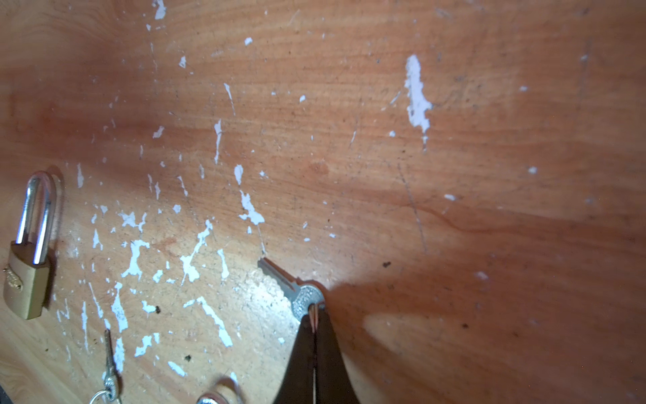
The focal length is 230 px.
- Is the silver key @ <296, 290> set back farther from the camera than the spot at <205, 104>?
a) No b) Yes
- a)
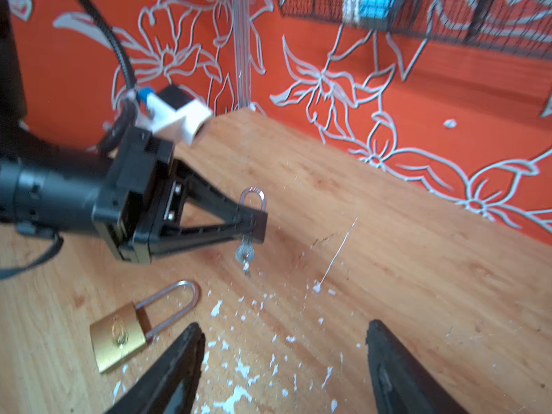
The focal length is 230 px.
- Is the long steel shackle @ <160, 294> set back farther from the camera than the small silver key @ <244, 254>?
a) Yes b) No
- a)
